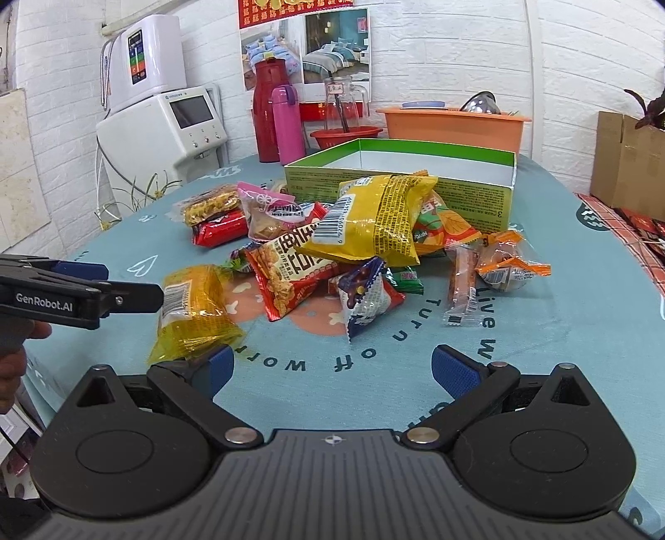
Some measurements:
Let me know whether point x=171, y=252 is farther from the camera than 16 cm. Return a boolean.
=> true
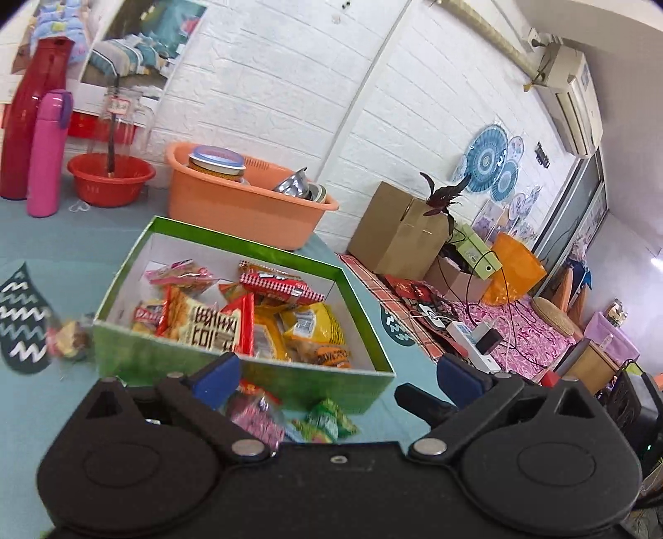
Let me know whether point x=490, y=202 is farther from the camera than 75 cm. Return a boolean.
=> true
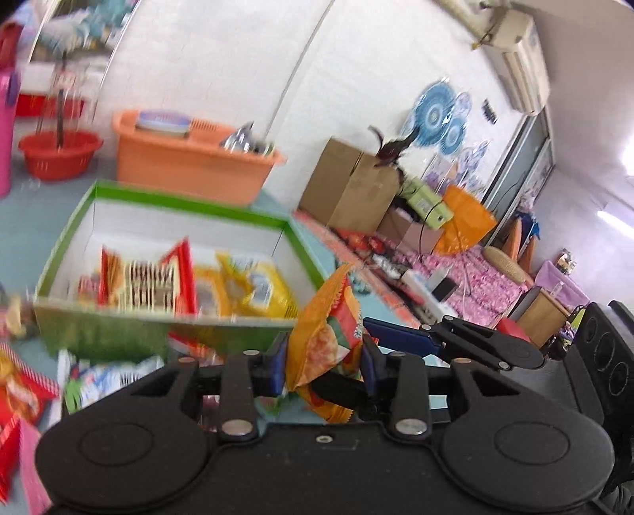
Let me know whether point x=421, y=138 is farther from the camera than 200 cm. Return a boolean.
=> false
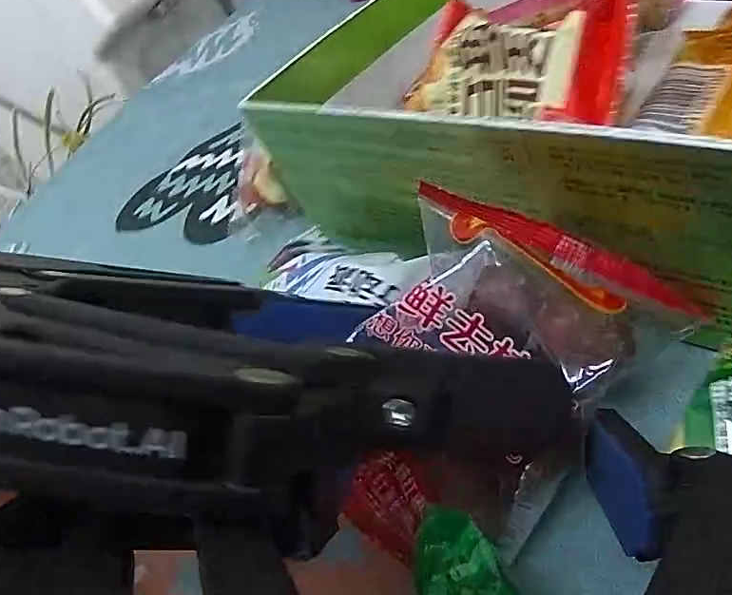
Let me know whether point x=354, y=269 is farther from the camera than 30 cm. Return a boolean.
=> false
